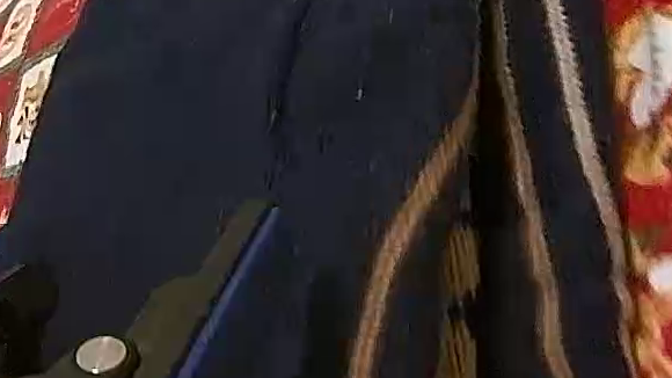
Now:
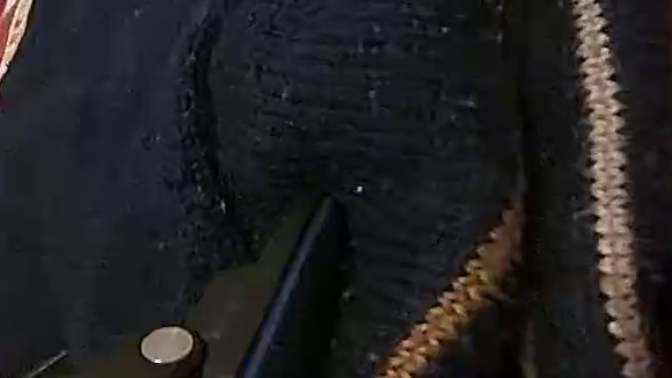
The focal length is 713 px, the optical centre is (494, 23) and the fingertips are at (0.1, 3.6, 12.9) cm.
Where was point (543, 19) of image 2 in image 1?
[527, 4]
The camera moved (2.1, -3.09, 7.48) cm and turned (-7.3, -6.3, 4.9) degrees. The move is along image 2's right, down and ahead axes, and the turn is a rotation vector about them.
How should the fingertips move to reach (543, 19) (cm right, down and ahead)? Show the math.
Match in image 1: (527, 4)
Lens distortion: small
Corrected for the turn = (527, 4) rotated by (7.3, 6.3, -4.9) degrees = (601, -95)
Parallax in y = -95 - 19 = -114 px
Pixels from centre = -95 - 23 = -118 px
Depth = (focal length * move down - pixels from centre * move ahead) / parallax = (713 * (-3.09) - (-118) * 7.48) / (-114) = (-2203.17 - (-882.64)) / (-114) = -1320.53 / (-114) = 11.6 cm
Right of the camera = (x - centre x) * depth / focal length = (543 - 494) * 11.6 / 713 = 0.8 cm
Down from the camera = (y - centre y) * depth / focal length = (19 - 23) * 11.6 / 713 = -0.1 cm
From the fingertips = (right, down, depth) - fingertips = (0.8, -0.1, 11.6) - (0.1, 3.6, 12.9) = (0.7, -3.7, -1.3) cm
Would the fingertips close on that exact spot? no
